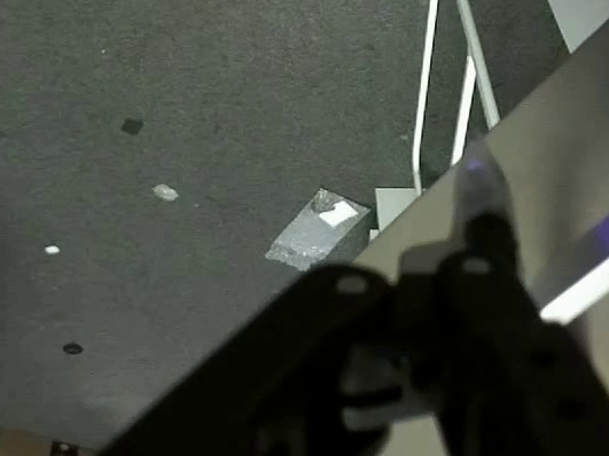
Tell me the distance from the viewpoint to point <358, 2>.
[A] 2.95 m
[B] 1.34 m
B
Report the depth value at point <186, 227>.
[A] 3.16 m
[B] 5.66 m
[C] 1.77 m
C
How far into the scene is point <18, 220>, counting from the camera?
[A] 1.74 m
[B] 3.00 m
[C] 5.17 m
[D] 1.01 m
A
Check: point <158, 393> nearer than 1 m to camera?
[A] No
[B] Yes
A
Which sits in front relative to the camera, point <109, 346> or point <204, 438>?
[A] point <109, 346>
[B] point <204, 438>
B
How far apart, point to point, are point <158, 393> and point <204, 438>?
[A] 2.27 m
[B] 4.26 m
A
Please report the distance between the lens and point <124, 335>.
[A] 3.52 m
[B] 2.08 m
B
